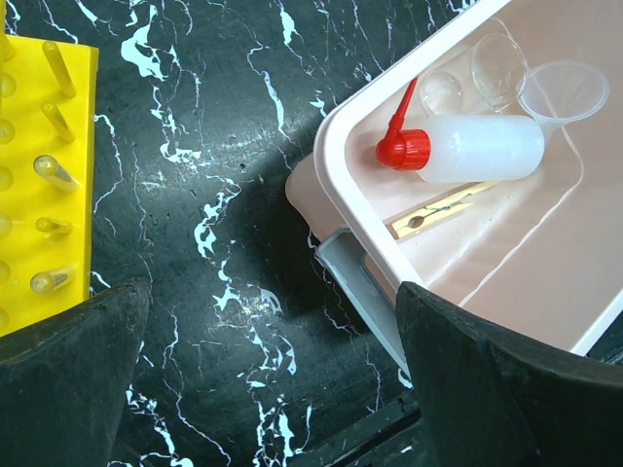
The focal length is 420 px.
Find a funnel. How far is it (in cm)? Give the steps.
Pixel: (564, 96)
Endpoints: (546, 63), (580, 119)
Apparent size = sqrt((580 - 546)^2 + (119 - 63)^2) = 66 px
True size: about 5.7 cm
Distance from the camera = focal length * true size / apparent size = 420 * 5.7 / 66 = 36.3 cm
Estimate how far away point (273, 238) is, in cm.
35.1
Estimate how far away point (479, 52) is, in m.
0.363
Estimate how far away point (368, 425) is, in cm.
37.8
